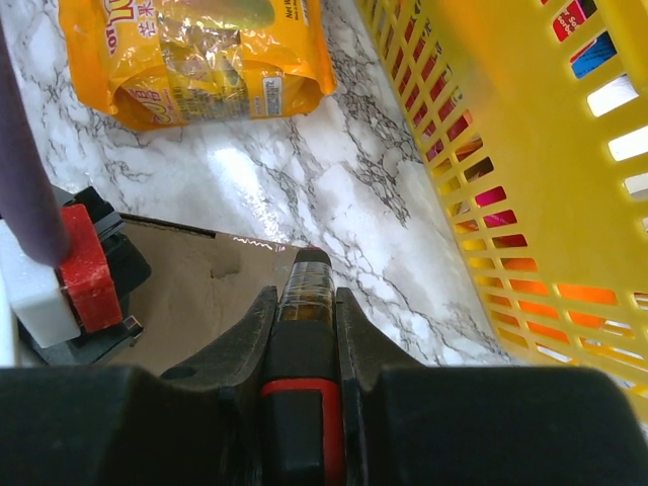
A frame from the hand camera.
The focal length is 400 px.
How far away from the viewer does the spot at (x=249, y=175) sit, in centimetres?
31.8 cm

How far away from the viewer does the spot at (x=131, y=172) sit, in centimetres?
30.8 cm

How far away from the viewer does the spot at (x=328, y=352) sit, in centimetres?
10.3 cm

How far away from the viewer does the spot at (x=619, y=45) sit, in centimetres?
11.6 cm

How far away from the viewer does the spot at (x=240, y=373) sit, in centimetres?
8.2 cm

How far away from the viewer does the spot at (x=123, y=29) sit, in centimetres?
24.9 cm

